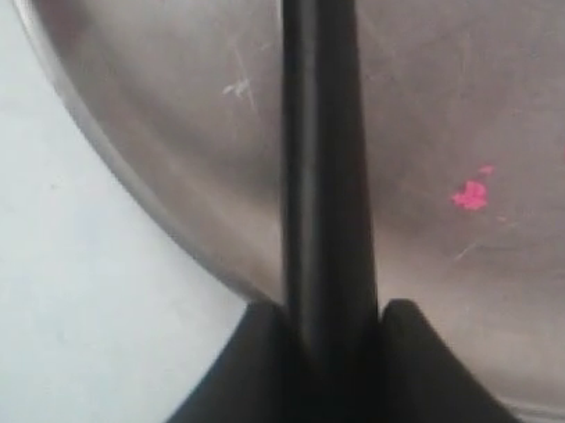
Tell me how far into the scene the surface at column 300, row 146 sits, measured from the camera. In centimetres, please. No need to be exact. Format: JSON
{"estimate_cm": 12}
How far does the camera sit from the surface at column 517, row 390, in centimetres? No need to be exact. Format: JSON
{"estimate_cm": 14}
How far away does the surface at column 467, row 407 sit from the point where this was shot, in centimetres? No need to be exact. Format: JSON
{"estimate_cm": 8}
